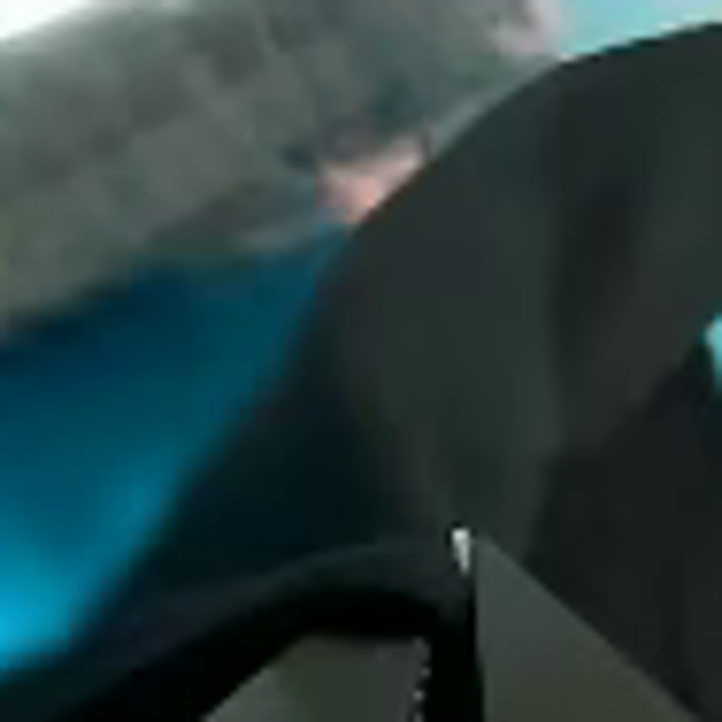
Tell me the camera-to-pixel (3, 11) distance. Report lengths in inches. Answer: 22.4 inches
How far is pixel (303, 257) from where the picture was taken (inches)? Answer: 25.5 inches
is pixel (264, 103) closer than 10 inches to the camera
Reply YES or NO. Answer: NO
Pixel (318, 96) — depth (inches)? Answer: 26.9 inches
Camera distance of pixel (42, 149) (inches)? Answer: 22.2 inches
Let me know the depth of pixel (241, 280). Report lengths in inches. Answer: 24.4 inches
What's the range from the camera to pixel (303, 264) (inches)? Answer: 25.4 inches
